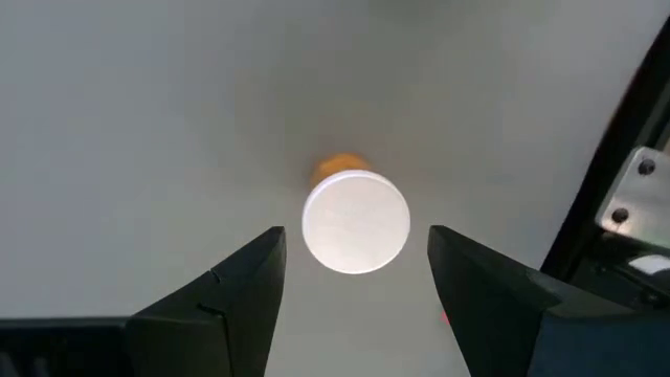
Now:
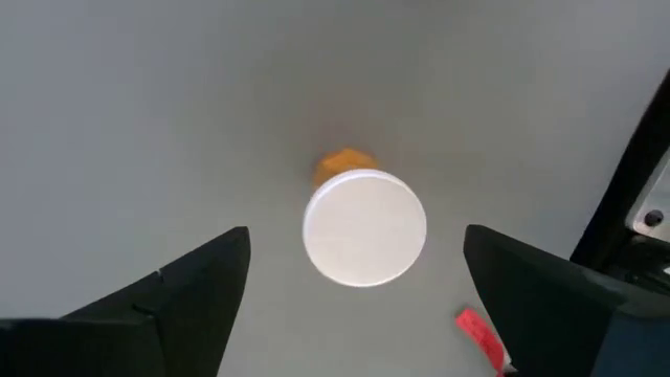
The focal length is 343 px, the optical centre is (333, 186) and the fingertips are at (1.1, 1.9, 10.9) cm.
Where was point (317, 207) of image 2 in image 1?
[314, 204]
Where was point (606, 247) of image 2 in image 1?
[580, 242]
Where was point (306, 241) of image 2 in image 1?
[305, 234]
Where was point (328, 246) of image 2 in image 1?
[324, 238]
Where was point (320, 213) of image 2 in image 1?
[316, 209]
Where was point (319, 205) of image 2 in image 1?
[316, 202]
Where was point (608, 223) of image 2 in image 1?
[582, 219]
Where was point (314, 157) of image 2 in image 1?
[311, 159]
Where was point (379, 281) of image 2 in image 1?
[368, 269]
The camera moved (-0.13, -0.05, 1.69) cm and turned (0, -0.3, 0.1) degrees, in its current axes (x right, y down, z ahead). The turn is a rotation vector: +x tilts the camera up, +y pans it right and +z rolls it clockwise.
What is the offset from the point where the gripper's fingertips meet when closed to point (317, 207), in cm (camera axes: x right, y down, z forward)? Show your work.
In image 1: (314, 204)
Lens distortion: small
Corrected for the turn = (314, 204) rotated by (0, 0.3, -0.1) degrees = (316, 204)
Disparity in y = 204 − 207 = -3 px, too small to triangulate
Depth by eye ≈ 12.3 cm
Right of the camera = (x − centre x) × depth ÷ focal length = (317 − 333) × 12.3 ÷ 343 = -0.6 cm
Down from the camera = (y − centre y) × depth ÷ focal length = (207 − 186) × 12.3 ÷ 343 = 0.8 cm
From the fingertips = (right, down, depth) − fingertips = (-0.6, 0.8, 12.3) − (1.1, 1.9, 10.9) = (-1.7, -1.1, 1.4) cm
Would closing now pinch that exact spot? no
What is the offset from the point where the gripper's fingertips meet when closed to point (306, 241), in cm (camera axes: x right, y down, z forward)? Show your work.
In image 1: (305, 234)
Lens distortion: small
Corrected for the turn = (305, 234) rotated by (0, 0.3, -0.1) degrees = (307, 234)
Disparity in y = 234 − 241 = -7 px, too small to triangulate
Depth by eye ≈ 12.4 cm
Right of the camera = (x − centre x) × depth ÷ focal length = (306 − 333) × 12.4 ÷ 343 = -1.0 cm
Down from the camera = (y − centre y) × depth ÷ focal length = (241 − 186) × 12.4 ÷ 343 = 2.0 cm
From the fingertips = (right, down, depth) − fingertips = (-1.0, 2.0, 12.4) − (1.1, 1.9, 10.9) = (-2.1, 0.1, 1.5) cm
Would closing now pinch that exact spot? maybe
